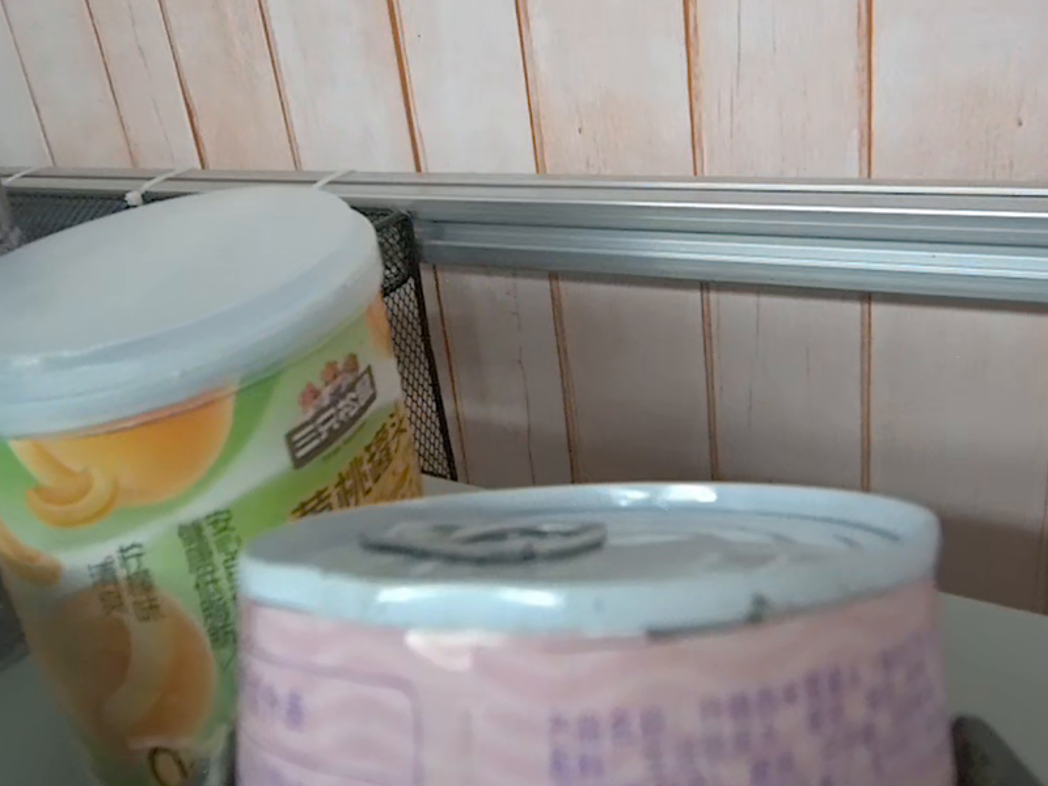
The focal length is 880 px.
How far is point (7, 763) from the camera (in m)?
0.175
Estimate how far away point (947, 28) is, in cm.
30.7
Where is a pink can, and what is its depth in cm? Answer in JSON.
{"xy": [596, 719], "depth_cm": 5.9}
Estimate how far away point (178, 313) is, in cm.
13.4
